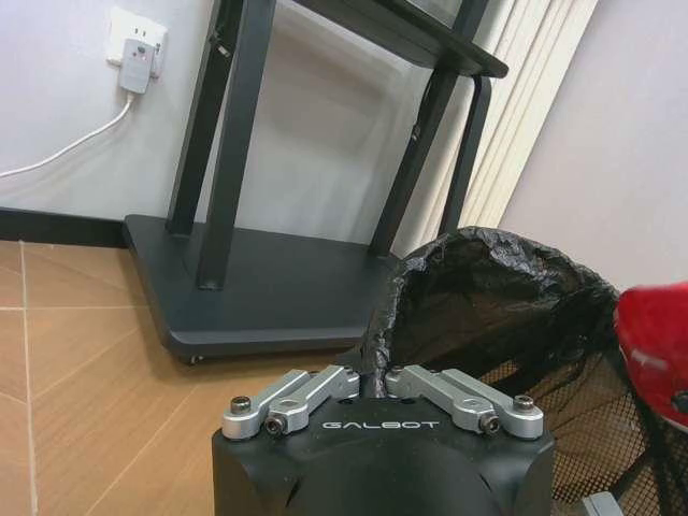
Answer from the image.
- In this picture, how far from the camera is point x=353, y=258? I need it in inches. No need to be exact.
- about 42in
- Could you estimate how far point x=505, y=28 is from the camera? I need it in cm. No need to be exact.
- about 100cm
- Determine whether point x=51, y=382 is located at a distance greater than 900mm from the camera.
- no
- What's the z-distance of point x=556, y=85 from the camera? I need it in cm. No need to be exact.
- about 119cm
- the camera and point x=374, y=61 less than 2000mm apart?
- yes
